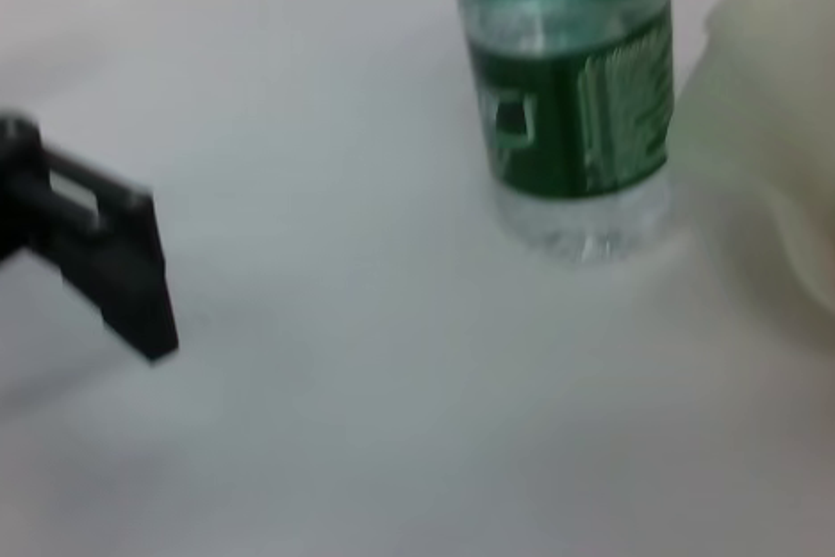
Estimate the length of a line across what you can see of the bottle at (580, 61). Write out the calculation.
Real size ≈ 5.6 cm
Opposite edges: (472, 64), (672, 60)
Apparent size = sqrt((672 - 472)^2 + (64 - 60)^2) = 200 px
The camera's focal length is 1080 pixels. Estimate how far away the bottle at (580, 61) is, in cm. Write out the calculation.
Depth = focal length * real size / apparent size = 1080 * 5.6 / 200 = 30.2 cm
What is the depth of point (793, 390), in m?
0.291
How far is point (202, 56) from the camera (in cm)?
51.7
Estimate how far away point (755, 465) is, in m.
0.275
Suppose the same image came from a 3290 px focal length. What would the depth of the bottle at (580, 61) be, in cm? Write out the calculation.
Depth = focal length * real size / apparent size = 3290 * 5.6 / 200 = 92.1 cm
